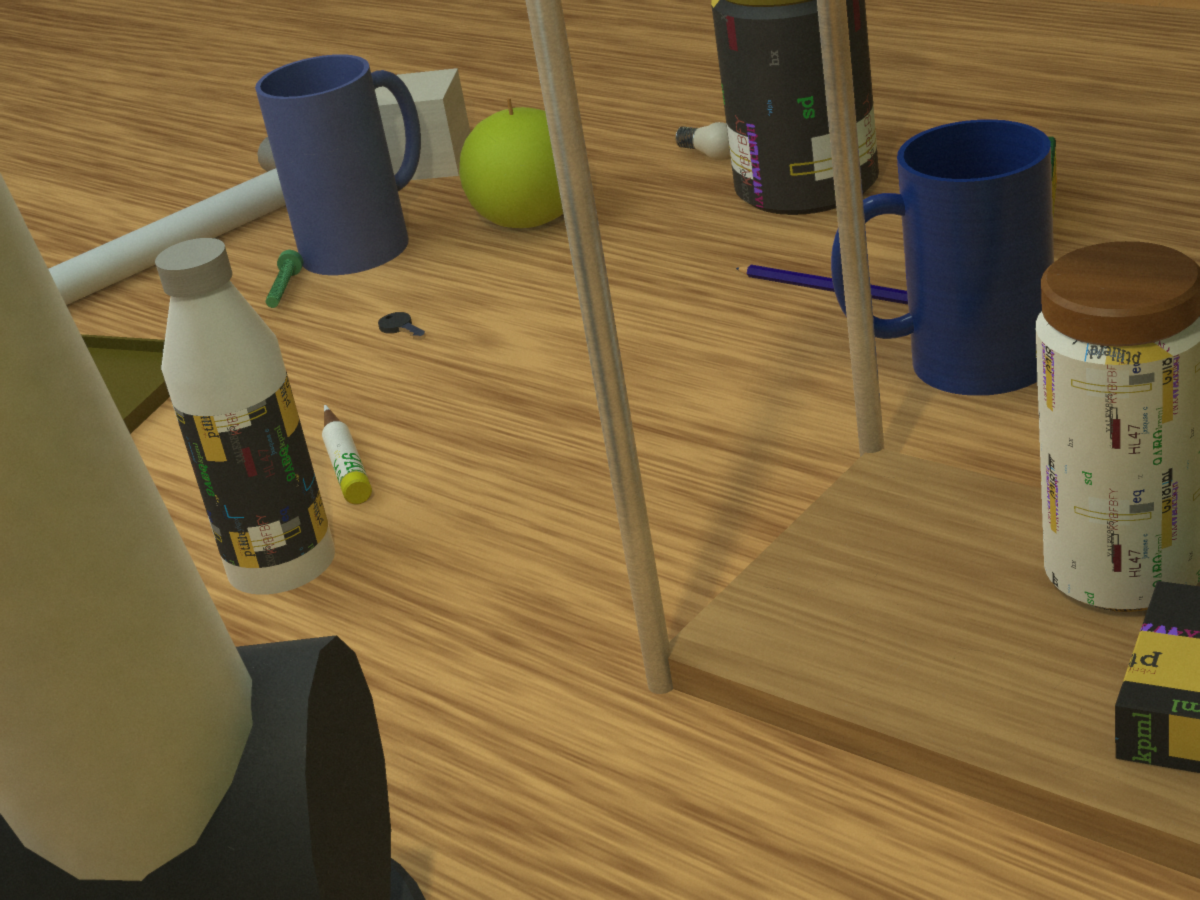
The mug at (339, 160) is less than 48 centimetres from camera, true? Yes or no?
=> no
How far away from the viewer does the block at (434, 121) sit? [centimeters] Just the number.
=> 122.4
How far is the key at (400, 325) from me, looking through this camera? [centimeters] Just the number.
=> 106.1
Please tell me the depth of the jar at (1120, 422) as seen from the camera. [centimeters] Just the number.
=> 67.7
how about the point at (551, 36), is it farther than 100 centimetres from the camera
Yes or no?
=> no
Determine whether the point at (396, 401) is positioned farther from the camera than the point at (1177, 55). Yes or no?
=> no
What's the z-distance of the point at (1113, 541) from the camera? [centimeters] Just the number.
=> 70.6
